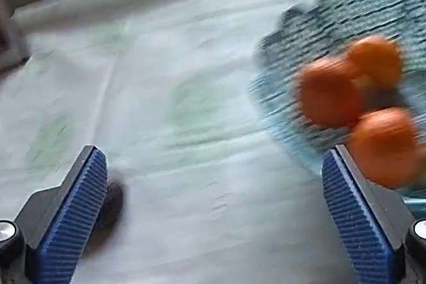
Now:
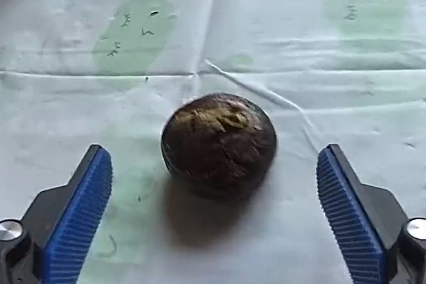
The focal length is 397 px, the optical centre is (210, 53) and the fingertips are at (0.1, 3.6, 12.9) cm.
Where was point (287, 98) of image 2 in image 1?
[138, 170]
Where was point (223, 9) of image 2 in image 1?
[104, 123]
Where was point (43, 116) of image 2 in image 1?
out of view
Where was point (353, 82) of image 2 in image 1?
[179, 155]
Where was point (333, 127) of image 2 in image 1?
[164, 182]
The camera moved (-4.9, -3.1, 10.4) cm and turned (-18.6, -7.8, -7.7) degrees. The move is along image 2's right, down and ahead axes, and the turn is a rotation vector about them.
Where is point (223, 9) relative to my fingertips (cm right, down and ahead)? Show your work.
Match in image 1: (104, 123)
Lens distortion: too large to triangulate
Estimated depth ~ 21.0 cm
Right of the camera = (x - centre x) * depth / focal length = (223 - 210) * 21.0 / 397 = 0.7 cm
Down from the camera = (y - centre y) * depth / focal length = (9 - 53) * 21.0 / 397 = -2.3 cm
From the fingertips = (right, down, depth) - fingertips = (0.7, -2.3, 21.0) - (0.1, 3.6, 12.9) = (0.6, -5.9, 8.1) cm
If I closed now, would that point be between the fingertips? no
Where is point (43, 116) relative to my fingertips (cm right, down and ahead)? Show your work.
Match in image 1: out of view, so can't triangulate
Estimated depth ~ 18.6 cm
Right of the camera ~ -8.4 cm
Down from the camera ~ 3.2 cm
From the fingertips = (right, down, depth) - fingertips = (-8.4, 3.2, 18.6) - (0.1, 3.6, 12.9) = (-8.5, -0.4, 5.7) cm
If I closed now, would that point be between the fingertips? no
